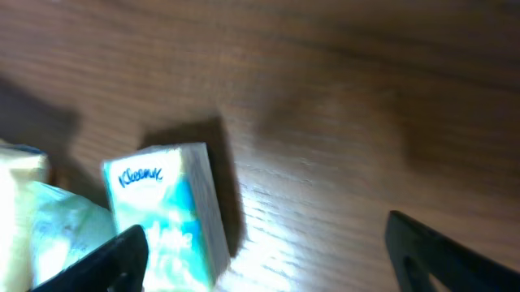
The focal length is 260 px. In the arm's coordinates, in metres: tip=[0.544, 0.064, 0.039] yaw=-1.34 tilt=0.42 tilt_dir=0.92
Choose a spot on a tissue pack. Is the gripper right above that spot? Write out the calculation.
Tissue pack: at (158, 179)
Where the gripper would land: (283, 199)
Error right in the picture ≈ -0.057 m
Error up in the picture ≈ 0.013 m
Picture right, in the arm's axes = (cos(yaw), sin(yaw)) = (cos(-1.34), sin(-1.34)) = (0.229, -0.973)
Picture up, in the arm's axes = (-sin(yaw), cos(yaw)) = (0.973, 0.229)
Move = error right × picture right + error up × picture up = -0.057 × (0.229, -0.973) + 0.013 × (0.973, 0.229) = (0.000, 0.058) m
New position = tip + move = (0.544, 0.064) + (0.000, 0.058) = (0.544, 0.122) m
Length of the move = √(0.000² + 0.058²) = 0.058 m
Lined up (within 0.02 m)? 0.058 ≥ 0.02, so no
